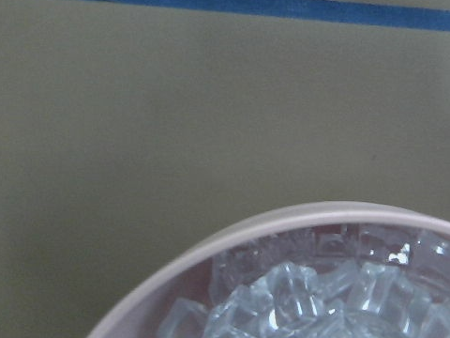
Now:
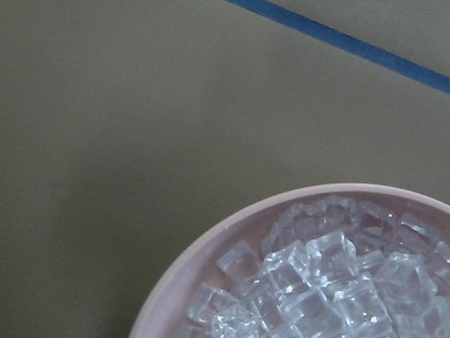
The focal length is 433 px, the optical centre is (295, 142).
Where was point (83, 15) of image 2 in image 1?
out of view
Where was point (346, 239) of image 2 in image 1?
[298, 268]
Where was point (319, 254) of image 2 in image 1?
[270, 295]
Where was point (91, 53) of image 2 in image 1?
out of view
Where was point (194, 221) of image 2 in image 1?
[131, 276]
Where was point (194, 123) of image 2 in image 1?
[87, 164]
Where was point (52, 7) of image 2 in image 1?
out of view
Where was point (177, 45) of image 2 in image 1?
[29, 75]
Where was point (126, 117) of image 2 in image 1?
[3, 183]
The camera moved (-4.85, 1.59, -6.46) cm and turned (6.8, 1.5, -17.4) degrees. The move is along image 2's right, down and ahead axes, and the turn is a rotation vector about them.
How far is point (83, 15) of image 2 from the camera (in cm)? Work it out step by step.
Match in image 1: out of view, so can't triangulate
Estimated depth ≈ 27.5 cm
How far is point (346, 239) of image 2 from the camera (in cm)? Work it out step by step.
Match in image 1: (298, 268)
Lens distortion: small
With the camera's turn undone = (298, 268) rotated by (-6.8, -1.5, 17.4) degrees = (239, 319)
Shift in x = 239 - 346 = -107 px
Pixels from centre = 239 - 295 = -56 px
Depth = (focal length · move right - pixels from centre · move ahead) / shift = (433 · (-4.85) - (-56) · (-6.46)) / (-107) = (-2100.05 - 361.76) / (-107) = -2461.81 / (-107) = 23.0 cm
